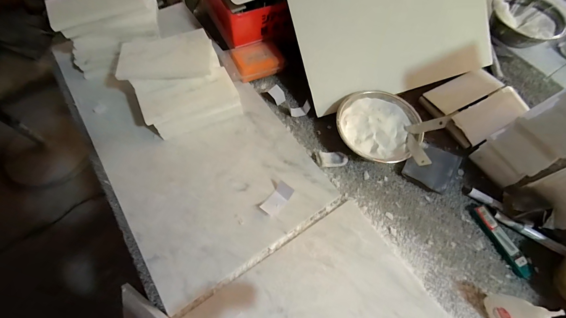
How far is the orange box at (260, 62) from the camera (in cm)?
53.0
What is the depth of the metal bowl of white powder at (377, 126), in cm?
47.1
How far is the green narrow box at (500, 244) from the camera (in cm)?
41.3
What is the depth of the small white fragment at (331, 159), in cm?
45.8
